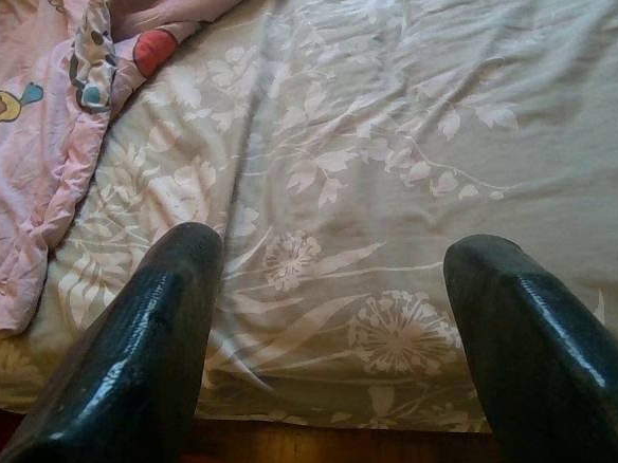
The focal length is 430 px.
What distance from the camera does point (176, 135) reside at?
0.501m

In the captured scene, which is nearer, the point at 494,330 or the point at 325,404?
the point at 494,330

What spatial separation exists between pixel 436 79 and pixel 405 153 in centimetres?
9.6

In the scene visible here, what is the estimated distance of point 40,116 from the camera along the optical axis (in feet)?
1.752

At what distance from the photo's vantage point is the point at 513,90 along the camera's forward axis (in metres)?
0.394

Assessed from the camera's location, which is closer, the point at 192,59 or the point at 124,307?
the point at 124,307

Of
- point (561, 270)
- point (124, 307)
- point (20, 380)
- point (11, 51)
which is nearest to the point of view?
point (124, 307)

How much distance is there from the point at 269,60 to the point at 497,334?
1.674 ft

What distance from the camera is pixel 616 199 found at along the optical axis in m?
0.320

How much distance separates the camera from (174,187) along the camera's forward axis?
1.494ft

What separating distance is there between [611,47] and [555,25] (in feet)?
0.189

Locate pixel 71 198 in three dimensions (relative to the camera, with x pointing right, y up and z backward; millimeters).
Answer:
(-272, 38, -475)

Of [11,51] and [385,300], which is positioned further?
[11,51]

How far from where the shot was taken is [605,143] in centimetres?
34.3

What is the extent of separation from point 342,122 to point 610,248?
261 mm

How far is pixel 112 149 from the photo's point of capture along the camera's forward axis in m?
0.518

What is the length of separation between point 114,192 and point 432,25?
40.8cm

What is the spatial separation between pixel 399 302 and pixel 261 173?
0.195m

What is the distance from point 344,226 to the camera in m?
0.380

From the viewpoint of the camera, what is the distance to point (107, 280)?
0.427 m

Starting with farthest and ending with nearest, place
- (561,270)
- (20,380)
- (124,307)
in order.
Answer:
(20,380) → (561,270) → (124,307)

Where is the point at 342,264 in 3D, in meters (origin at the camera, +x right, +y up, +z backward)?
(0.028, -0.029, -0.365)

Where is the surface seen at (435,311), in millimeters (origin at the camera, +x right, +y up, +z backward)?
(99, -63, -332)
